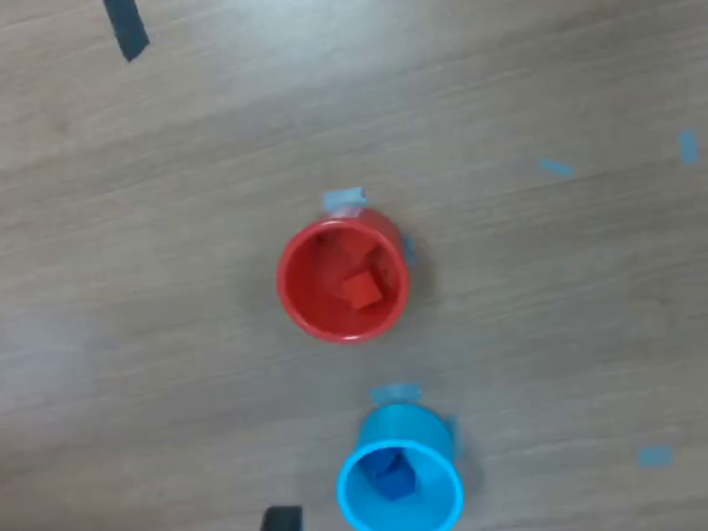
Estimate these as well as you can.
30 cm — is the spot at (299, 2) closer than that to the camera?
no
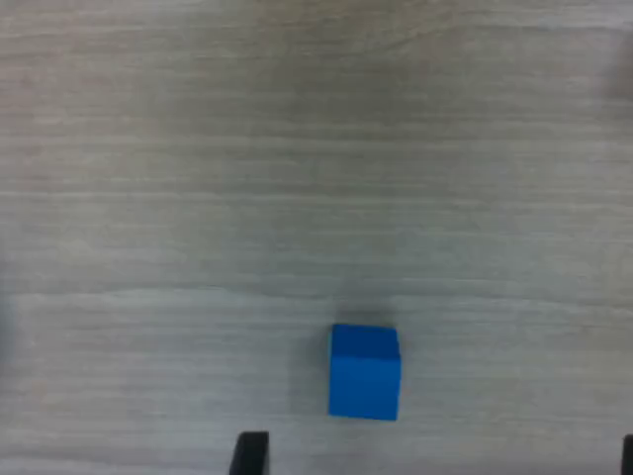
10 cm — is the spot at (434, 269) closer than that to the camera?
no
